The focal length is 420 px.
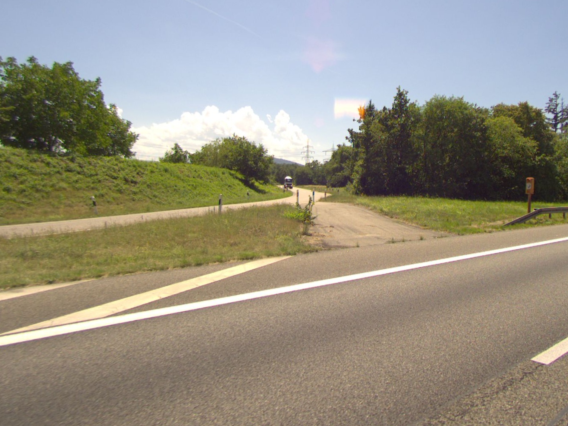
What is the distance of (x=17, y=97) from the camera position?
3376 cm

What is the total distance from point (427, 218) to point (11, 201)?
2064cm

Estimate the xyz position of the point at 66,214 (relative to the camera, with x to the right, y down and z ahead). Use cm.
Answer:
(-1045, 3, 2131)

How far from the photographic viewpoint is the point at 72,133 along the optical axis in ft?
111

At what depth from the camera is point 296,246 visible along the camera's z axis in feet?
35.1

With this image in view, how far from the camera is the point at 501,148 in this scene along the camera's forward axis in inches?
1580

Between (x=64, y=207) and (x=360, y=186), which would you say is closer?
(x=64, y=207)

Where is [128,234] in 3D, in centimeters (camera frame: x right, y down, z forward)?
(-438, 57, 1240)

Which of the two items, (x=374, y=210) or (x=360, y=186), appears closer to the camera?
(x=374, y=210)

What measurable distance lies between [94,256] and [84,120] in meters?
25.2

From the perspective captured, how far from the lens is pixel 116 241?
1179 cm

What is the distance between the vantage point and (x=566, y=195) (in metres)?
45.1

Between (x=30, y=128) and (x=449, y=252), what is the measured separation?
32.3 metres

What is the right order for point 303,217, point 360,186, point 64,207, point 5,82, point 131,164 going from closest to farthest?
point 303,217 < point 64,207 < point 5,82 < point 131,164 < point 360,186

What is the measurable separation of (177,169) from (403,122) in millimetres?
22534

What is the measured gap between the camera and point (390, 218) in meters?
19.8

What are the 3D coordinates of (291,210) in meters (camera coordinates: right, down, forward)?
(0.39, -0.12, 20.76)

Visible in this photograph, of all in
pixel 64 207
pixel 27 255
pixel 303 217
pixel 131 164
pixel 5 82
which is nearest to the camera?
pixel 27 255

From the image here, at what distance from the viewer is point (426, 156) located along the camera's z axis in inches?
1655

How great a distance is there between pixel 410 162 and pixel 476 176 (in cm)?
646

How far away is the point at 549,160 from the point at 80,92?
140 ft

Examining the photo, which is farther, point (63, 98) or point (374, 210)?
point (63, 98)

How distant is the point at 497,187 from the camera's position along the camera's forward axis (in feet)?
142
